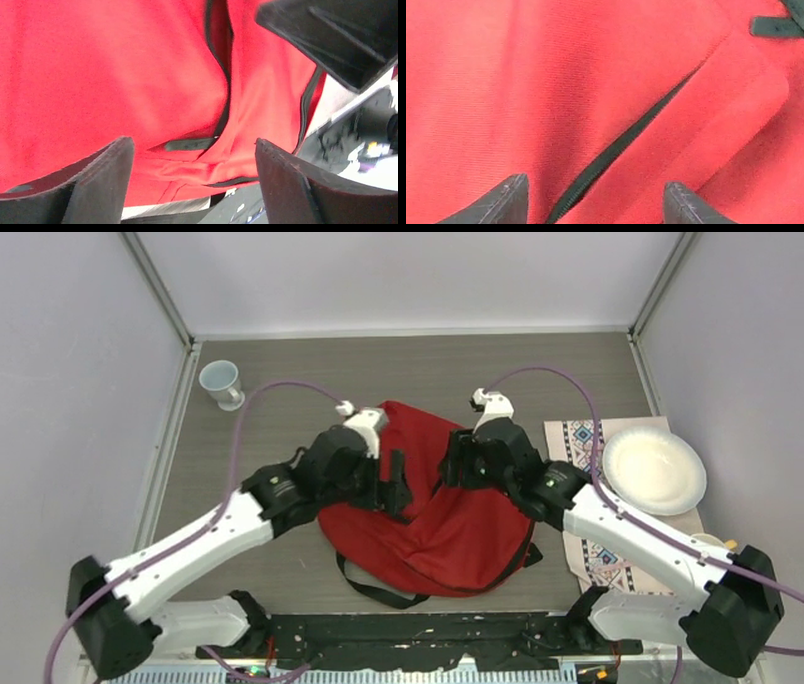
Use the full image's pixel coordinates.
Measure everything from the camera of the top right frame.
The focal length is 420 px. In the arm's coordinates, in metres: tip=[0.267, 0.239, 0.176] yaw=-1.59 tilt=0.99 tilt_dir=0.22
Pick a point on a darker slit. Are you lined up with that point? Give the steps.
Darker slit: pixel (617, 153)
Spot straight below the gripper: (640, 182)
Gap right in the picture ≈ -0.011 m
Gap up in the picture ≈ 0.015 m
Picture right, in the arm's axes = (cos(yaw), sin(yaw)) = (cos(-1.59), sin(-1.59)) = (-0.019, -1.000)
Picture up, in the arm's axes = (-sin(yaw), cos(yaw)) = (1.000, -0.019)
Move = gap right × picture right + gap up × picture up = -0.011 × (-0.019, -1.000) + 0.015 × (1.000, -0.019) = (0.015, 0.011) m
Goal = tip + move = (0.267, 0.239) + (0.015, 0.011) = (0.282, 0.250) m
Length of the move = √(0.015² + 0.011²) = 0.019 m
Lined up (within 0.02 m)? 0.019 < 0.02, so yes
